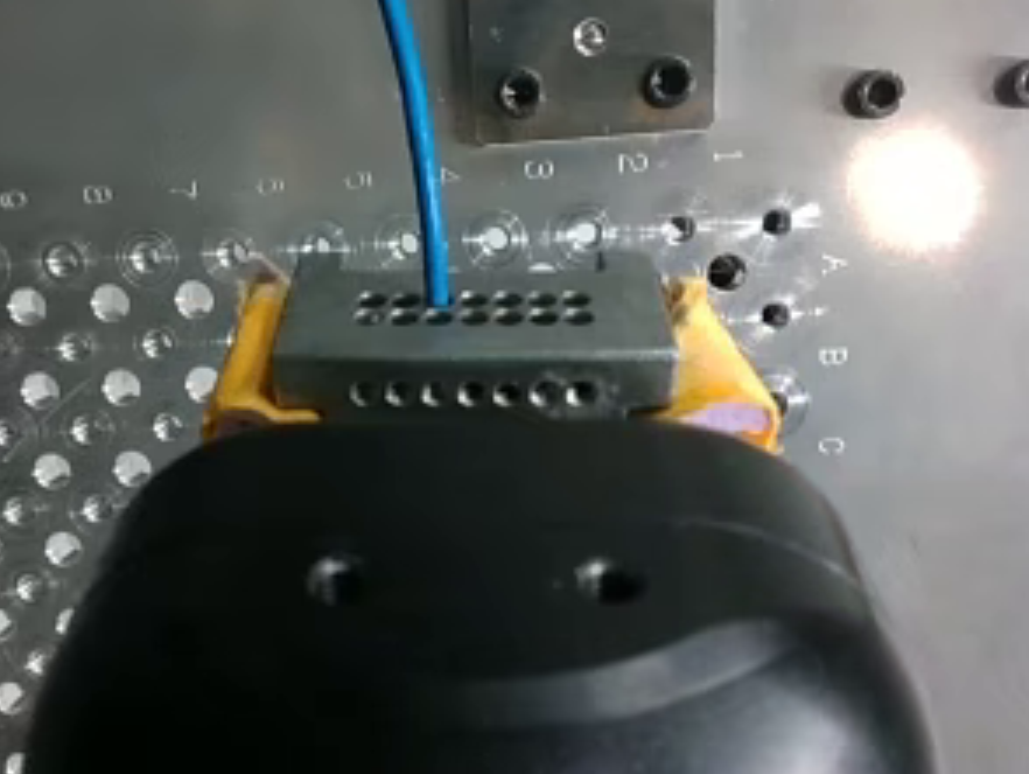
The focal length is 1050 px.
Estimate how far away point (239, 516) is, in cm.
7.9
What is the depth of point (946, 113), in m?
0.218
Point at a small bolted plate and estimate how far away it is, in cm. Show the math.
Position in the image: (572, 22)
Edges: (470, 52), (715, 52)
Size in the image = 715 - 470 = 245 px
Actual size ≈ 5.0 cm
Distance from the camera = focal length · actual size / size in the image = 1050 · 5.0 / 245 = 21.4 cm
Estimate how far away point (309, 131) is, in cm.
23.2
